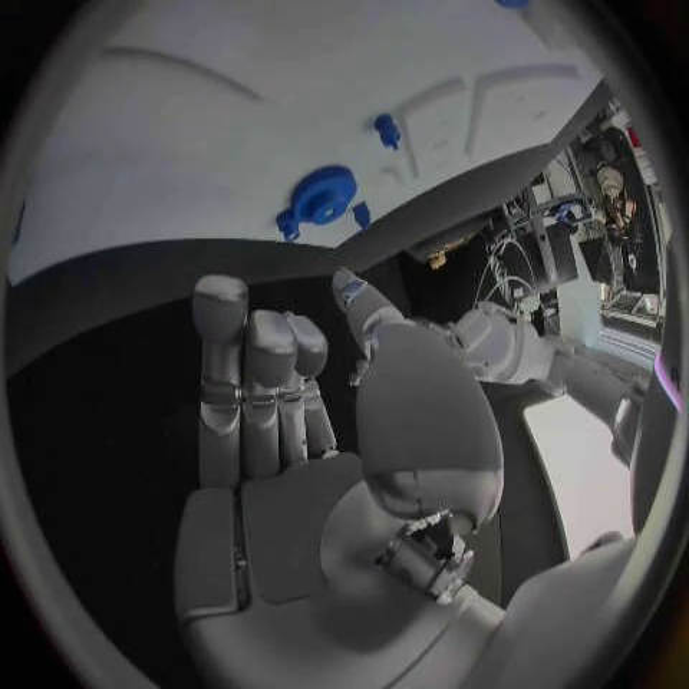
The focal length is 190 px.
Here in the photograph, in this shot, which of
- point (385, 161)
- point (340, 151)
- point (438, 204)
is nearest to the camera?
point (340, 151)

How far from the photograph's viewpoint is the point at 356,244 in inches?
14.91

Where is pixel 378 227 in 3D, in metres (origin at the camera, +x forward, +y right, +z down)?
(0.330, 0.072, -0.174)

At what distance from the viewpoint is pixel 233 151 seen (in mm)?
77

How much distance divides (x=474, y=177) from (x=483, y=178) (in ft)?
0.120

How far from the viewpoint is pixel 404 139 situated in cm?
11.7

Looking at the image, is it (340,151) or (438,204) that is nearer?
(340,151)

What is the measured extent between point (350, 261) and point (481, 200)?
367mm

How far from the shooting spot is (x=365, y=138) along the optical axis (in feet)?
0.358

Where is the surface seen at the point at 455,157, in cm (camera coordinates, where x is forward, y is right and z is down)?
(15.0, 12.7, -16.3)

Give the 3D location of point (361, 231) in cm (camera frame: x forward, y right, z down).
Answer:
(31.5, 3.8, -15.8)

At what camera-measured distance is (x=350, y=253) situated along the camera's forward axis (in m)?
0.422

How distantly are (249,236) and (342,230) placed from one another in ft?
0.484

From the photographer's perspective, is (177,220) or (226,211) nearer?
(177,220)

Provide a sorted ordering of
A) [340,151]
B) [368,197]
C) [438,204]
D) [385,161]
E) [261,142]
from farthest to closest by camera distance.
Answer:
[438,204] > [368,197] > [385,161] > [340,151] > [261,142]

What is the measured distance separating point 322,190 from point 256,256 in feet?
0.431

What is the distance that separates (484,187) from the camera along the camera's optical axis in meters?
0.271

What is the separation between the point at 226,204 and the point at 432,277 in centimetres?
279.8

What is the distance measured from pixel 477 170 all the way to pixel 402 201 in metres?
0.134

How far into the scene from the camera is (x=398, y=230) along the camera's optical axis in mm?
393

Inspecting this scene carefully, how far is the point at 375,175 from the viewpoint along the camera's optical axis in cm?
16.0

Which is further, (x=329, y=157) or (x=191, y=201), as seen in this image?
(x=329, y=157)

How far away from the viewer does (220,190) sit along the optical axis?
0.097 m
